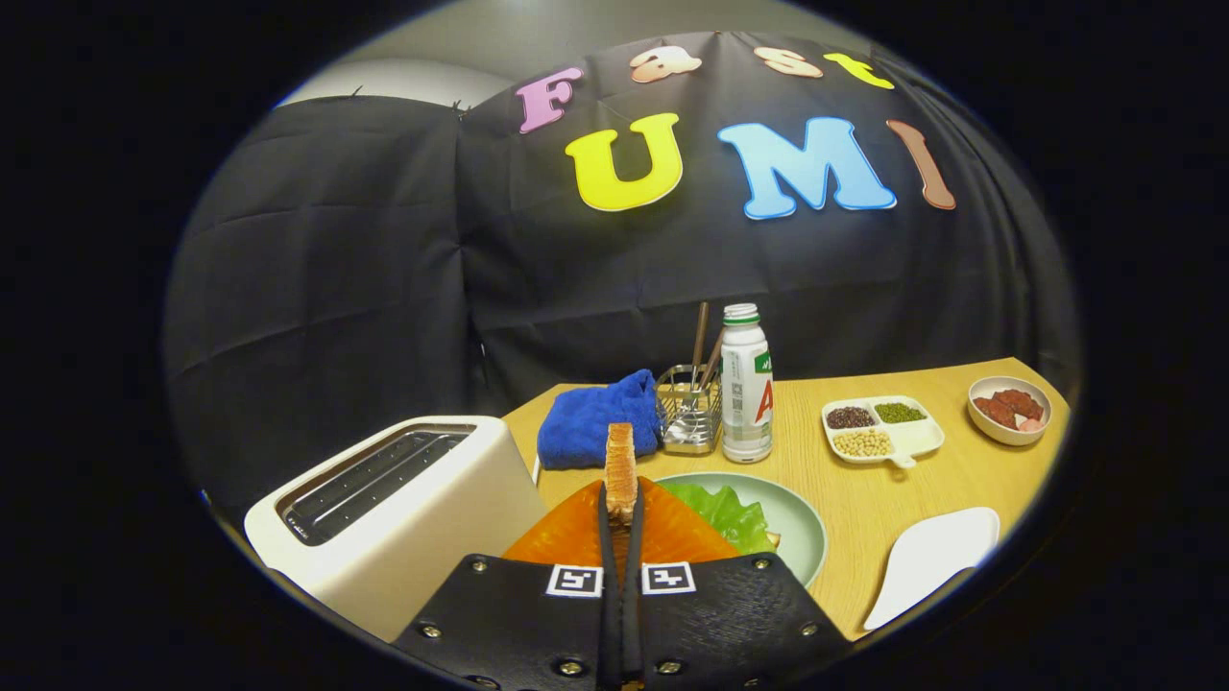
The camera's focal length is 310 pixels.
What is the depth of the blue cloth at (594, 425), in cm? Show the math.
Physical size ≈ 17.0 cm
Edges: (538, 441), (656, 408)
Apparent size = √((656 − 538)² + (441 − 408)²) = 123 px
Depth = focal length × physical size ÷ apparent size = 310 × 17.0 ÷ 123 = 42.8 cm
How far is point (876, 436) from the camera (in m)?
0.284
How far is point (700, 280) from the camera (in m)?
0.650
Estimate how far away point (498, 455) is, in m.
0.165
